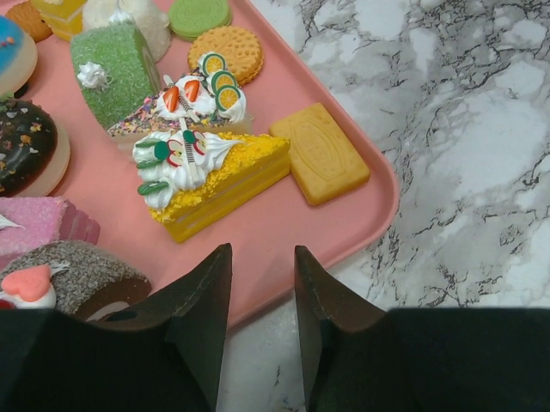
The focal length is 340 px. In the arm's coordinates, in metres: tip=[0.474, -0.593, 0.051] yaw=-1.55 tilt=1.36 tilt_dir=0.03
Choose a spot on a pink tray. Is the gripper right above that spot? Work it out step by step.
Pink tray: at (276, 222)
Spot straight below the gripper: (266, 266)
Error right in the image ≈ 0.005 m
Error up in the image ≈ 0.023 m
Image right, in the arm's axes = (cos(yaw), sin(yaw)) = (cos(-1.55), sin(-1.55)) = (0.021, -1.000)
Image up, in the arm's axes = (-sin(yaw), cos(yaw)) = (1.000, 0.021)
Move = error right * image right + error up * image up = 0.005 * (0.021, -1.000) + 0.023 * (1.000, 0.021) = (0.023, -0.005) m
Goal = tip + move = (0.474, -0.593) + (0.023, -0.005) = (0.497, -0.598) m
Length of the move = sqrt(0.023^2 + (-0.005)^2) = 0.024 m
Lined up (within 0.02 m)? 0.024 >= 0.02, so no
